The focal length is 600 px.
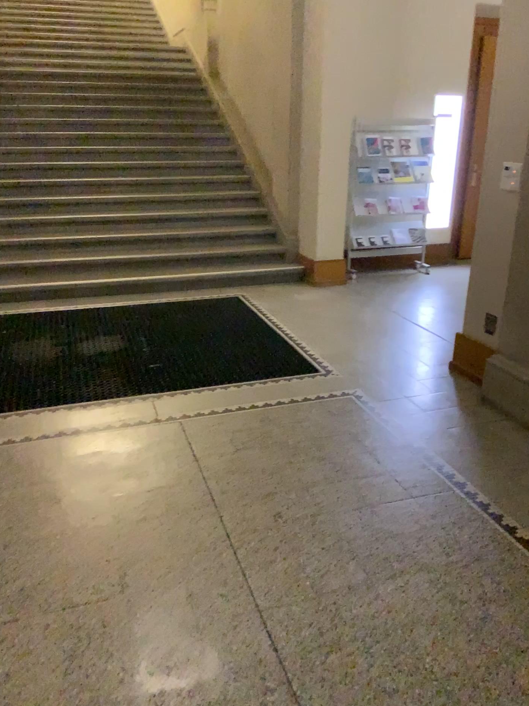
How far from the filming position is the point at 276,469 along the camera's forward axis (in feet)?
8.90

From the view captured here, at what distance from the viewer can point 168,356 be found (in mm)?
4062

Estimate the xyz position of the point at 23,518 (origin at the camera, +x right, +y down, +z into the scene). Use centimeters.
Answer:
(-96, 66, 238)

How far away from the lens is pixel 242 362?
13.0ft

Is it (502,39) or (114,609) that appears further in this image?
(502,39)

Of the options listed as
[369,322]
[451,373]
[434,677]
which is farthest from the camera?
[369,322]

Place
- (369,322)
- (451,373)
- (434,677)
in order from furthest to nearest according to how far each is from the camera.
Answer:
(369,322) → (451,373) → (434,677)

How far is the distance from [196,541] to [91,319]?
3.00m

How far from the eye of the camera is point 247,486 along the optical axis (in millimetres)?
2584

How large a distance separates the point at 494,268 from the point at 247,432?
166 centimetres

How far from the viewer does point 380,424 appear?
3.14m

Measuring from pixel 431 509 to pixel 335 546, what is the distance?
1.56ft

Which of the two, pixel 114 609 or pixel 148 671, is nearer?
pixel 148 671

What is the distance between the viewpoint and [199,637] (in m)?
1.82

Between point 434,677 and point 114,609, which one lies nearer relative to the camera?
point 434,677

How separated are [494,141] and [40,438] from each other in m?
2.87

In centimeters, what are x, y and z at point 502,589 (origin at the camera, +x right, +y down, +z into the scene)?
(79, 79, 201)

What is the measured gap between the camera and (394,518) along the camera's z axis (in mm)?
2383

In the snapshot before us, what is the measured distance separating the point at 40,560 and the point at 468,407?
231 centimetres

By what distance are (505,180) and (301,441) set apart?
1.76 metres

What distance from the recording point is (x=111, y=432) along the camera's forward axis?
305cm

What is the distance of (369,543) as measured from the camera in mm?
2237

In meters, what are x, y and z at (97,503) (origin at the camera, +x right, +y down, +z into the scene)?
(-0.69, 0.62, 2.47)
